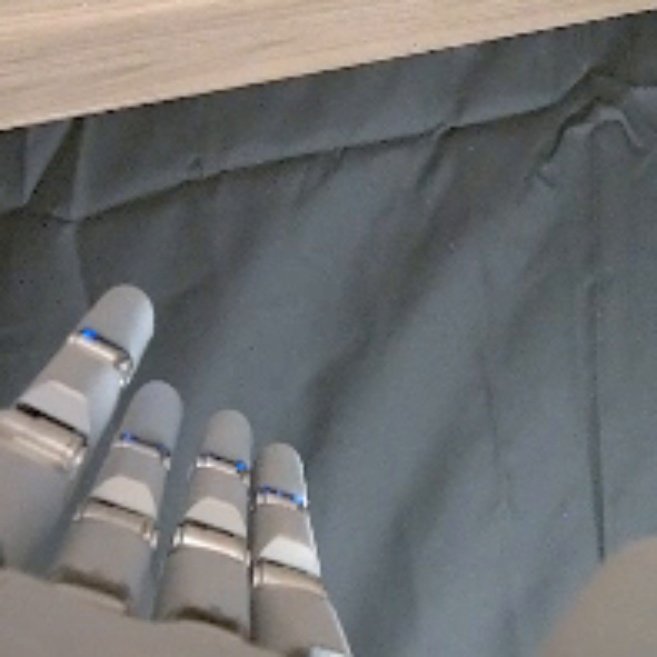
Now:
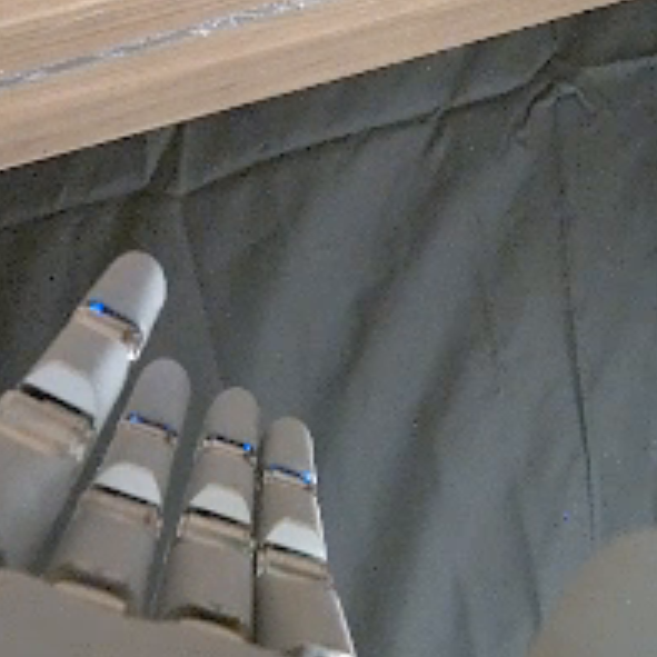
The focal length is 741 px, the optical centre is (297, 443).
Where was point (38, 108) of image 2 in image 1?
out of view
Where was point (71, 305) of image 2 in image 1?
out of view
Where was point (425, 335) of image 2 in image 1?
[406, 425]
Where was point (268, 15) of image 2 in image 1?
out of view
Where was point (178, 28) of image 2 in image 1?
out of view
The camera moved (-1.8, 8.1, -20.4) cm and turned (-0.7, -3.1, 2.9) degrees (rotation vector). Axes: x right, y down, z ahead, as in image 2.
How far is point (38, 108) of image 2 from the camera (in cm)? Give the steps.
Match in image 1: out of view, so can't triangulate
Depth ≈ 52.1 cm
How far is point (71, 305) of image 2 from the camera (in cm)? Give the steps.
Match in image 1: out of view, so can't triangulate
Depth ≈ 73.6 cm
